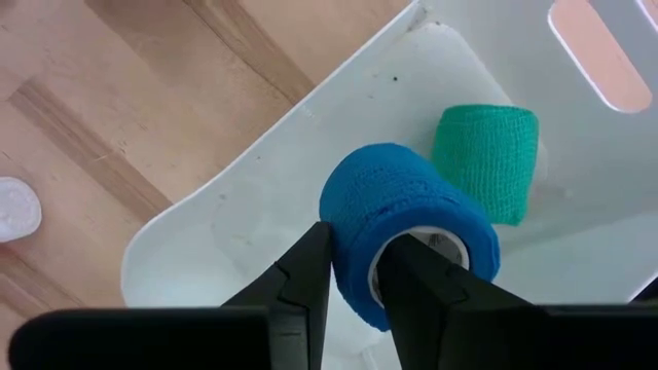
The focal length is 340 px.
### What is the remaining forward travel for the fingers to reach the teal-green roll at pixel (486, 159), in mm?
46 mm

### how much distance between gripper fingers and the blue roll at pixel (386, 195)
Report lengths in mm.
26 mm

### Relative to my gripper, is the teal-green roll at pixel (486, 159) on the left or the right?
right

